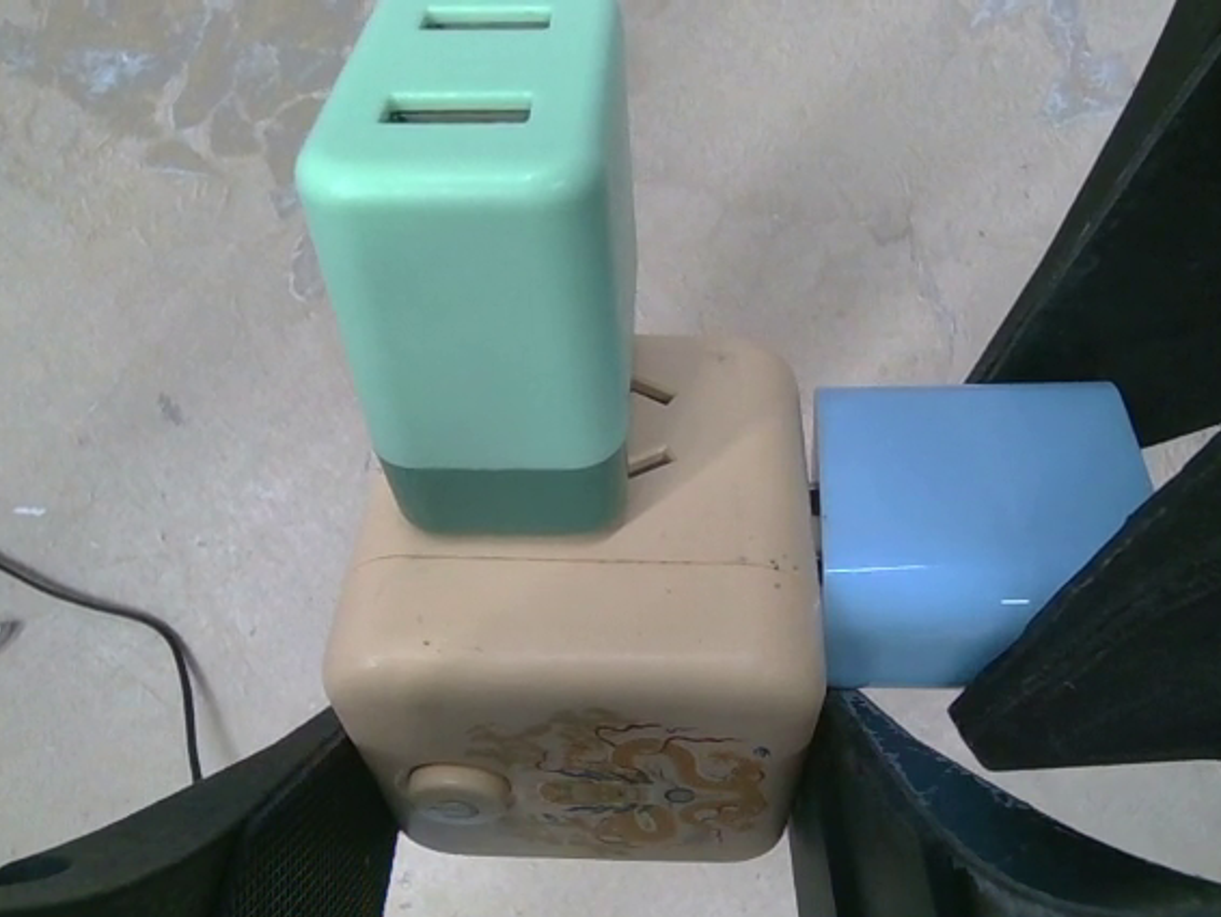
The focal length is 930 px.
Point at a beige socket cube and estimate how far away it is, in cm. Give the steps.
Pixel: (574, 680)
Endpoints: (343, 589), (818, 602)
Size in the image = √((818 - 343)² + (602 - 589)²) = 475 px
True size ≈ 5.2 cm
Depth = focal length × true size / size in the image = 930 × 5.2 / 475 = 10.2 cm
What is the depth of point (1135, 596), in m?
0.092
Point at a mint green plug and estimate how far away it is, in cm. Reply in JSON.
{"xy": [467, 188], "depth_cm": 7.2}
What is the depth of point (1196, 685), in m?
0.099
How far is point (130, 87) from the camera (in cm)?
28.4
